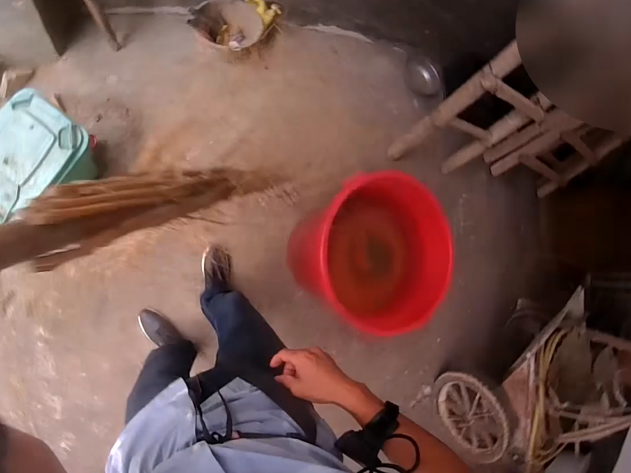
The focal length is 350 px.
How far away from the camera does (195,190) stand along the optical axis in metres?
0.447

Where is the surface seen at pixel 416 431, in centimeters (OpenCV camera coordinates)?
(16.0, 26.5, 43.4)

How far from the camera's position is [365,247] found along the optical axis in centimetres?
123.4

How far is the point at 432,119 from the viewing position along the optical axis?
137.8cm

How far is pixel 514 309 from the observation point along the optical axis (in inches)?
83.57

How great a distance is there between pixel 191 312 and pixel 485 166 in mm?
1869

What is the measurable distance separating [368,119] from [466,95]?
0.620 m

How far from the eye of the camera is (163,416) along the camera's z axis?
1.365 feet

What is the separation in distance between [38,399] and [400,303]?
1.493 metres

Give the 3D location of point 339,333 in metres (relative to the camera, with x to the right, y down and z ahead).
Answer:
(0.121, 0.442, 1.595)

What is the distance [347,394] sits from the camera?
46.7 cm

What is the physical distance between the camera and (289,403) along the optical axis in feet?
1.503

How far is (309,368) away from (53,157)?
85.3 cm

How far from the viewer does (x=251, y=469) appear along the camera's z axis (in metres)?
0.276

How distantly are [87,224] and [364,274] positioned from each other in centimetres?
108.2

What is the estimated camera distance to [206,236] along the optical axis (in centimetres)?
135.9

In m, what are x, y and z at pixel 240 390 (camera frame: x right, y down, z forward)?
(-0.101, 0.227, 0.478)

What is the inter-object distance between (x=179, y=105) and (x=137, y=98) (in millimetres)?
188
